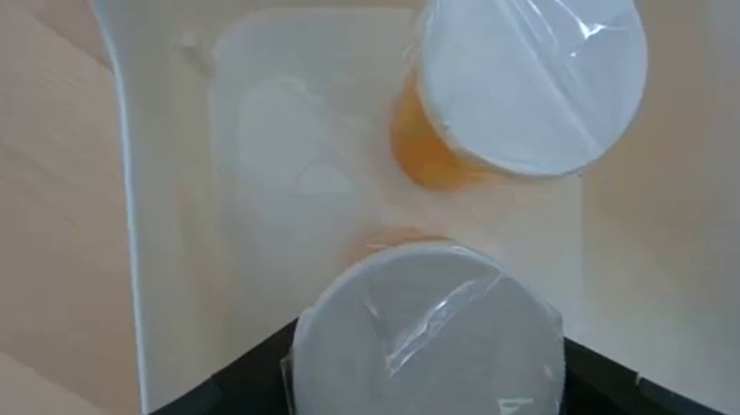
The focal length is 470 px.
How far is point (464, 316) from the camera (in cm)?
7.5
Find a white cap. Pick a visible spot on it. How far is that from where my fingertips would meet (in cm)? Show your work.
Where the fingertips would meet: at (423, 339), depth ≈ 10.9 cm
White cap: at (532, 76), depth ≈ 8.9 cm
Ahead = object depth − fingertip depth = 8.9 − 10.9 = -2.0 cm
Right of the fingertips ≈ 1.9 cm
Down from the fingertips ≈ -5.3 cm
Total distance = √(ahead² + right² + down²) = √((-2.0)² + 1.9² + (-5.3)²) = 6.0 cm
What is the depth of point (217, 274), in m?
0.154
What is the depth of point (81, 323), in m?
0.150
